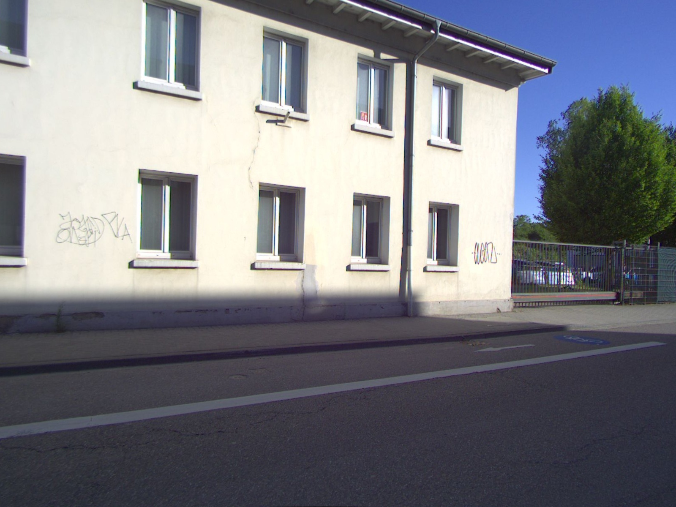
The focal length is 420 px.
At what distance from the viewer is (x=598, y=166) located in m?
15.8

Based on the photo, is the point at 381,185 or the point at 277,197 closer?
the point at 277,197

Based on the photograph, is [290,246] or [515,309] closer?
[290,246]

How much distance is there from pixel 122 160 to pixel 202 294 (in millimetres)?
2659

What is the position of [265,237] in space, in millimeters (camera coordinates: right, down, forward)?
(-1552, -332, 8841)

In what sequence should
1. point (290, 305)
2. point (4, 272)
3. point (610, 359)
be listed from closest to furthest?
point (4, 272) < point (610, 359) < point (290, 305)

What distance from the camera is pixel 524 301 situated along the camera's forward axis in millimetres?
13134

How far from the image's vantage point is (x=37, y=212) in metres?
6.46

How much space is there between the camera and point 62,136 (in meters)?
6.63

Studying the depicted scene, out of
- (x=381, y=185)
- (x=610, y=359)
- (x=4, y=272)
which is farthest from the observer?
(x=381, y=185)

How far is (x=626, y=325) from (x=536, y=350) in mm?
5083

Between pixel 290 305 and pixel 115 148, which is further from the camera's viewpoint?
pixel 290 305

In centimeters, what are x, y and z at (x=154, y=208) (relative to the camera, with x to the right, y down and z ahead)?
(-344, -81, 767)

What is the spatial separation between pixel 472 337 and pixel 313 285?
3415mm

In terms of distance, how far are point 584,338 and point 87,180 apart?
385 inches

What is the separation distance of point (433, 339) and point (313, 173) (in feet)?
13.4

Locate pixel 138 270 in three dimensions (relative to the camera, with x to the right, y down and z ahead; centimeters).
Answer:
(-351, 29, 718)

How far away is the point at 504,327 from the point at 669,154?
15154 mm

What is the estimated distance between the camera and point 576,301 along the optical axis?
49.9 ft

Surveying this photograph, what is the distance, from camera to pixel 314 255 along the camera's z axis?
8.91 metres

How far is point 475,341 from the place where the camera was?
26.5 ft

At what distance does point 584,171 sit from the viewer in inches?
643

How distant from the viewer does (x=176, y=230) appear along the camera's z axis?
7.93m
